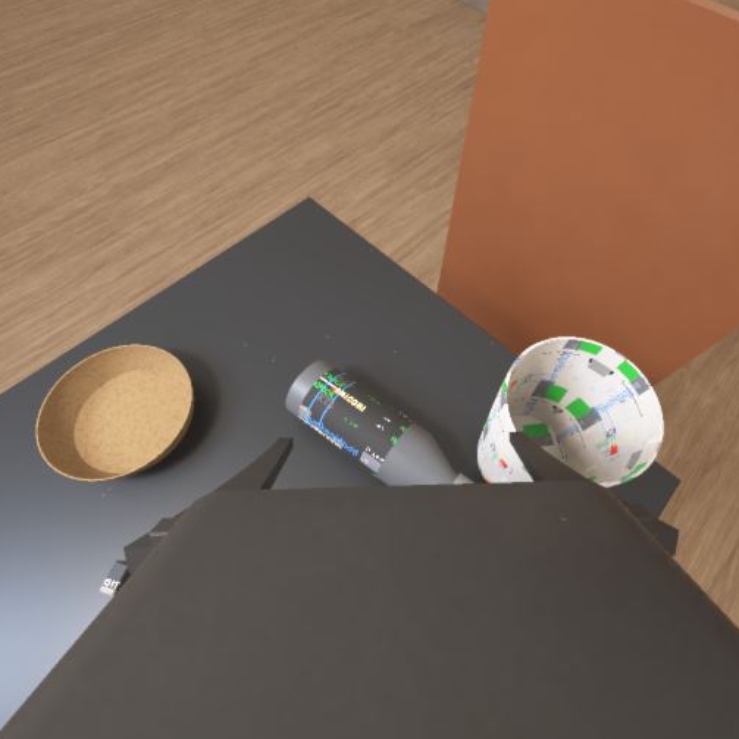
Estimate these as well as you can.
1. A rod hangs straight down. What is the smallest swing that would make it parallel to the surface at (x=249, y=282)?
approx. 90 degrees
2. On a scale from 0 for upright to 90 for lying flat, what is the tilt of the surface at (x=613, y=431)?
approx. 4 degrees
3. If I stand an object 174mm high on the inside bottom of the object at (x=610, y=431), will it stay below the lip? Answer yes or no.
no
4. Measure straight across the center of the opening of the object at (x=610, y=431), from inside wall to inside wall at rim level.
approx. 95mm
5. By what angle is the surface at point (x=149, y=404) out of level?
approx. 0 degrees
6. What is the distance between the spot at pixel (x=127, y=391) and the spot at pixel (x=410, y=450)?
approx. 273mm
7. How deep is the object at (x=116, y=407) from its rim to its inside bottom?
approx. 26mm
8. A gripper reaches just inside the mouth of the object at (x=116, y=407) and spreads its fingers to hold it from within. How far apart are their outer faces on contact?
approx. 119mm
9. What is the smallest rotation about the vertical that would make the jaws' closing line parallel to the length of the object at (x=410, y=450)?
approx. 37 degrees
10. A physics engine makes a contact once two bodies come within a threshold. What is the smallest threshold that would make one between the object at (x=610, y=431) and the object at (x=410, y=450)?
approx. 16mm
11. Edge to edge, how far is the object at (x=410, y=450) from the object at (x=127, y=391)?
approx. 80mm
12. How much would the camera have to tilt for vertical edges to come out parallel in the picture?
approx. 63 degrees
